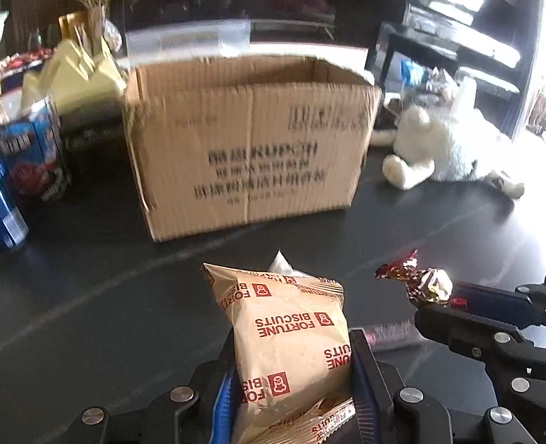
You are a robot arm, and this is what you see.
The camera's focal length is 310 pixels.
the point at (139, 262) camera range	290 millimeters
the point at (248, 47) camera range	464 millimeters
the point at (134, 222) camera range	330 millimeters
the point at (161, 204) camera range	274 millimeters
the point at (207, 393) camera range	75 millimeters
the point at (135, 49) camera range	401 millimeters
